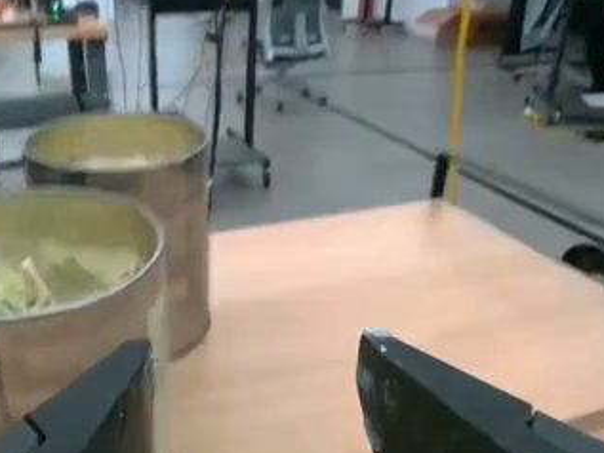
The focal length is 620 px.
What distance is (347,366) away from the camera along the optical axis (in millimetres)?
272

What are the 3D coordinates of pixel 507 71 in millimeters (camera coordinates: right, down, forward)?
(1706, -1310, 5650)

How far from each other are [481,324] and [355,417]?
0.102m

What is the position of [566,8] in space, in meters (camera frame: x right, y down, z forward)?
(1.622, -1.358, 4.232)

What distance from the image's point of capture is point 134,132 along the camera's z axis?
0.279 m

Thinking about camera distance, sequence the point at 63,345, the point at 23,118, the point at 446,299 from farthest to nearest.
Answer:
the point at 23,118, the point at 446,299, the point at 63,345

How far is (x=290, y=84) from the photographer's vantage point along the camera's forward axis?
14.286 ft

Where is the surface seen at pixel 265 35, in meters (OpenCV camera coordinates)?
(-0.237, -1.192, 3.913)

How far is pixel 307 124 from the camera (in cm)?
398.5

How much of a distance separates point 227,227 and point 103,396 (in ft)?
8.359

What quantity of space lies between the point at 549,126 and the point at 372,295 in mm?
4302

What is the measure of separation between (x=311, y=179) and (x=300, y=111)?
1.230m

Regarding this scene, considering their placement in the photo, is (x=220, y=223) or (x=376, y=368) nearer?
(x=376, y=368)

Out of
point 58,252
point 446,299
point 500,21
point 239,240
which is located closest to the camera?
point 58,252

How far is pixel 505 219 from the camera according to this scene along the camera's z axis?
2880 mm

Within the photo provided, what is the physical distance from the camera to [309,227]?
1.324ft

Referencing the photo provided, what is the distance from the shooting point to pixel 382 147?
3676 millimetres

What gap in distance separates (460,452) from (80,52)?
266.4 cm

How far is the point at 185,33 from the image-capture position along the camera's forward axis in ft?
12.095

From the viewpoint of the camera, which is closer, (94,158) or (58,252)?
(58,252)

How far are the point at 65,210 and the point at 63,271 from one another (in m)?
0.025

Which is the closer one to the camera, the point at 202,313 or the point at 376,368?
the point at 376,368

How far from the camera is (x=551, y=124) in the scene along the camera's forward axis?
4300mm
